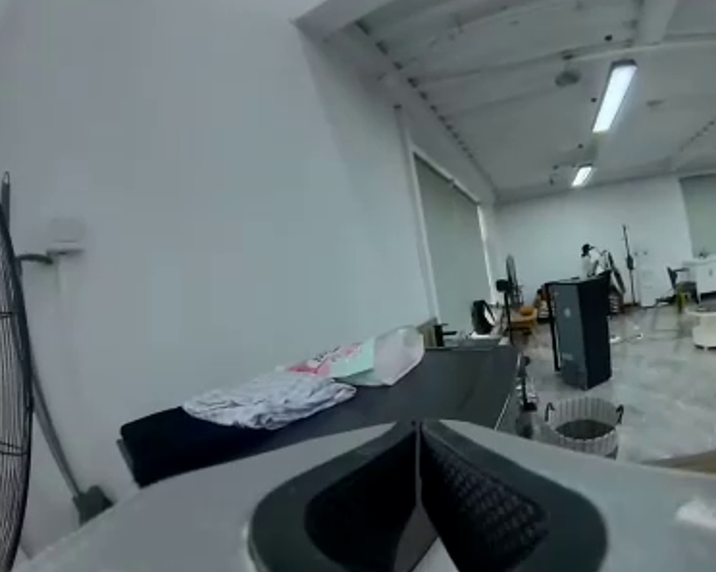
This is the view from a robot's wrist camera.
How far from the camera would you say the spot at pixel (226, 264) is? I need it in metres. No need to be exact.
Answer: 0.9 m.
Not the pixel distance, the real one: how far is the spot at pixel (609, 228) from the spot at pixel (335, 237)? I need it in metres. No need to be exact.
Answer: 4.8 m.
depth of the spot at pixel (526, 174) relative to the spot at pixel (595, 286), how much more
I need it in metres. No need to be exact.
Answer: 1.9 m.
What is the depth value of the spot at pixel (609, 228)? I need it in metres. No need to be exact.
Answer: 3.6 m.
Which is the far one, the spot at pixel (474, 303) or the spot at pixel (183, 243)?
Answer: The spot at pixel (474, 303).
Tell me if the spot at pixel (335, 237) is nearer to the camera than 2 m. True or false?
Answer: True.
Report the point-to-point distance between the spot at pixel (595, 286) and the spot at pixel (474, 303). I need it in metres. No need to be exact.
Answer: 1.9 m.
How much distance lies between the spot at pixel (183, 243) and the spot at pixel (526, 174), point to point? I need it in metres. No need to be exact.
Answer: 4.8 m.
